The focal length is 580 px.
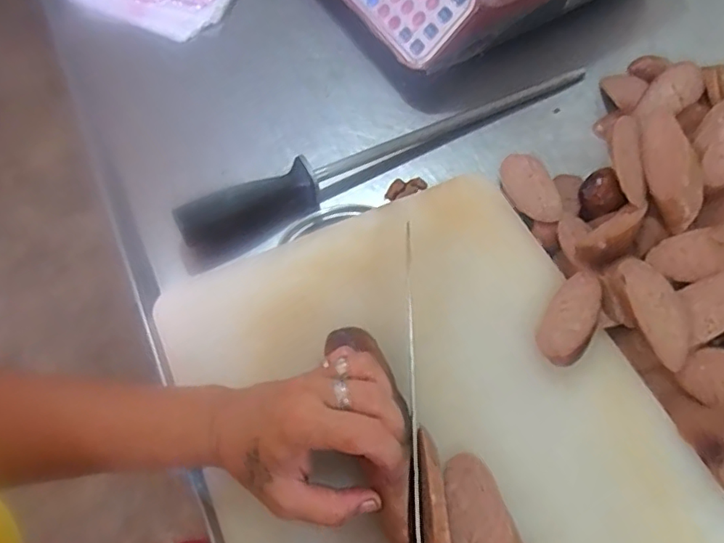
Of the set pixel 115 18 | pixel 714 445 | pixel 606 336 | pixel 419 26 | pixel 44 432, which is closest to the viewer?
pixel 44 432

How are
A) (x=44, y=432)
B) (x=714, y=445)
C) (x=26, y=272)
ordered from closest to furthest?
(x=44, y=432) < (x=714, y=445) < (x=26, y=272)

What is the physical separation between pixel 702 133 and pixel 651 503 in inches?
10.80

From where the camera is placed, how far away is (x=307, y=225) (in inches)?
19.78

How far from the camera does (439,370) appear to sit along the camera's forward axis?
0.41 metres

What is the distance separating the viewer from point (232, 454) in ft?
1.12

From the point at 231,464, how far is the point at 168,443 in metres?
0.04

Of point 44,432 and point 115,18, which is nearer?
point 44,432

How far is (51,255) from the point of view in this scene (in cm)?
146.7

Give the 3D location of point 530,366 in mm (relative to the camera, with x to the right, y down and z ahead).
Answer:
(119, 67, 409)

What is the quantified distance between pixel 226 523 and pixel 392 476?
0.12 meters

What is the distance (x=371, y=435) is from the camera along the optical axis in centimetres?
31.7

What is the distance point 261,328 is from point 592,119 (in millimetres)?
378

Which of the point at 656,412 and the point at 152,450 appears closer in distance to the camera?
the point at 152,450

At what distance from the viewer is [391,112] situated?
583mm

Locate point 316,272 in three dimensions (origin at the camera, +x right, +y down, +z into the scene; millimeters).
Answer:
(-35, 1, 456)

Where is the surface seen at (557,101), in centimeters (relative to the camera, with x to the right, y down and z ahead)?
(19.2, -16.6, 57.1)

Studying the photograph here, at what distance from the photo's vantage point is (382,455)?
1.042 ft

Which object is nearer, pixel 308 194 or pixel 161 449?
pixel 161 449

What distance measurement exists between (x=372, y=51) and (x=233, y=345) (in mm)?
354

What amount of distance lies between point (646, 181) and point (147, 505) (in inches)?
44.83

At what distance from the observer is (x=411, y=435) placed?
0.35m

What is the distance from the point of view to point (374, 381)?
33.3 cm
